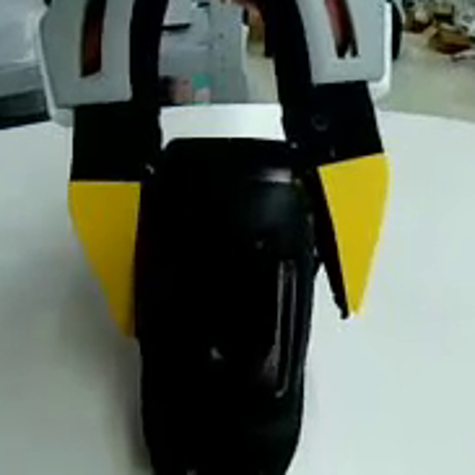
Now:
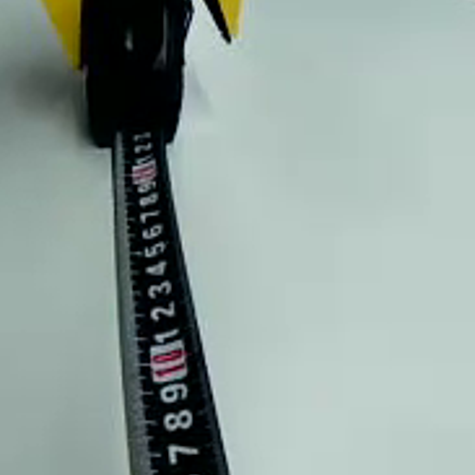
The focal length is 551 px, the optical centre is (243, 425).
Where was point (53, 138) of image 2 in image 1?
[94, 443]
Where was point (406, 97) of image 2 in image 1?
out of view
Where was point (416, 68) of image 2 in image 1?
out of view
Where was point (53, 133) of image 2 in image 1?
[95, 431]
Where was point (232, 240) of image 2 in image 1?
out of view
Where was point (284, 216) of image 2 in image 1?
out of view
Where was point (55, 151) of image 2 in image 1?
out of view
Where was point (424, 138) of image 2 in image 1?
out of view
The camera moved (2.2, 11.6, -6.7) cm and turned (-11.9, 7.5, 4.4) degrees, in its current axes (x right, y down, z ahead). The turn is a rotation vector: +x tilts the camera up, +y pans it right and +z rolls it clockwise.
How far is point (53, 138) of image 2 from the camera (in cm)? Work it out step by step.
In image 1: (94, 443)
Lens distortion: too large to triangulate
Depth by eye: about 23.2 cm
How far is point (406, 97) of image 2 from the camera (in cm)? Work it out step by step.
In image 1: out of view, so can't triangulate
Depth by eye: about 28.1 cm
